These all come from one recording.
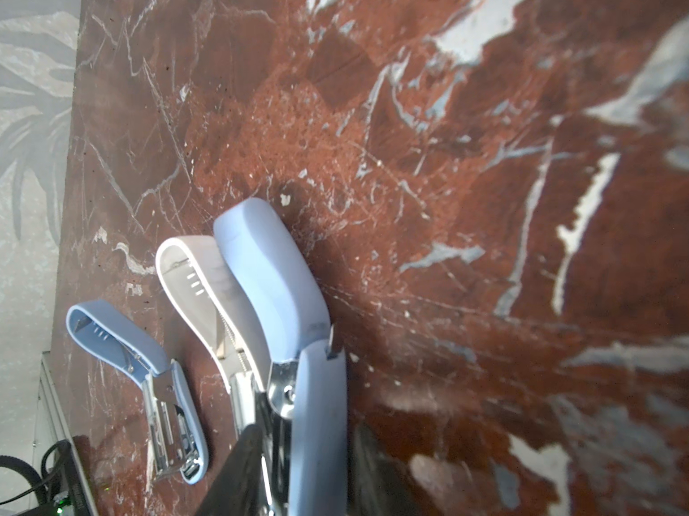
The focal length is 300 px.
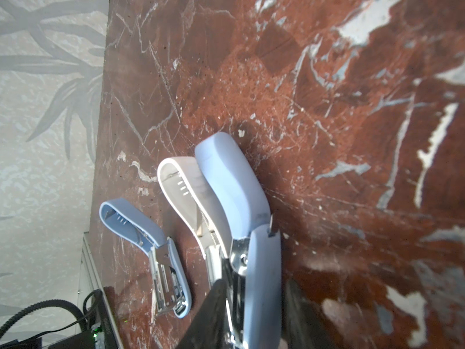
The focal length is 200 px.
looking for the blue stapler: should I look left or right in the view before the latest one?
Left
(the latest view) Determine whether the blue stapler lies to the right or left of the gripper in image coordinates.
Left
